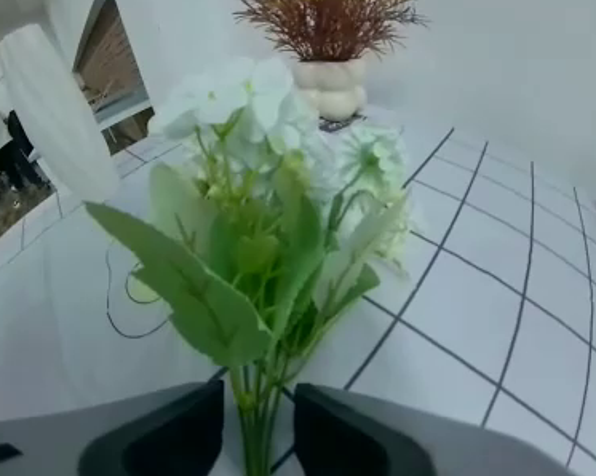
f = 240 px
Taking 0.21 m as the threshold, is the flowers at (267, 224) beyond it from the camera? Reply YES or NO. NO.
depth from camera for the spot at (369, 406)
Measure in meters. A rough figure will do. Around 0.08 m.
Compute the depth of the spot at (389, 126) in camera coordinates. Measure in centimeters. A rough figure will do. Around 31 cm.
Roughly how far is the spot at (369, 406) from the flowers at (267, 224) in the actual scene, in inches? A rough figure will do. Around 3 in.
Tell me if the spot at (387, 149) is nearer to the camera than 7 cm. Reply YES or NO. NO.
